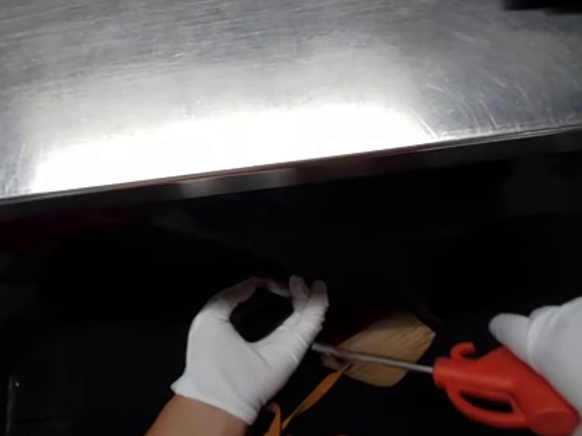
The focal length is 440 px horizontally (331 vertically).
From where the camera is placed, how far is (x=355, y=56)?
0.20 meters

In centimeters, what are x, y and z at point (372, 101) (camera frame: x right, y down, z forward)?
(3.6, -6.9, 19.0)

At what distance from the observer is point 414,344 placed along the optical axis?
452mm

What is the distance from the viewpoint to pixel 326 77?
19.5 centimetres

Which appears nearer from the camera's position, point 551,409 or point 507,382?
point 551,409

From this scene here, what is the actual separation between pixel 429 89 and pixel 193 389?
0.29 metres

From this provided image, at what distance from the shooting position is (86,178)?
192 mm

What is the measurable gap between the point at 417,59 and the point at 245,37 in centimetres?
8.5

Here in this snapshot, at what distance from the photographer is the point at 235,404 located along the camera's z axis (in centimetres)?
32.2

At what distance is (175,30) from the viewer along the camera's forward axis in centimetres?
21.1

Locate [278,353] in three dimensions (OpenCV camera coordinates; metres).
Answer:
(-0.011, 0.134, 0.355)

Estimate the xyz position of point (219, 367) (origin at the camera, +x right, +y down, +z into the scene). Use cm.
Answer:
(-5.2, 13.8, 33.0)

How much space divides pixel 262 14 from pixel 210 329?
290mm

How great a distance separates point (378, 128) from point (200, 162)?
0.08 meters

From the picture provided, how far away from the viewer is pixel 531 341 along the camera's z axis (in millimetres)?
234

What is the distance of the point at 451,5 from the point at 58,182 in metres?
0.21

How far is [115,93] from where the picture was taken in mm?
203

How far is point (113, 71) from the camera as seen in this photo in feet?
0.68

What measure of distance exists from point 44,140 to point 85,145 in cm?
2.2
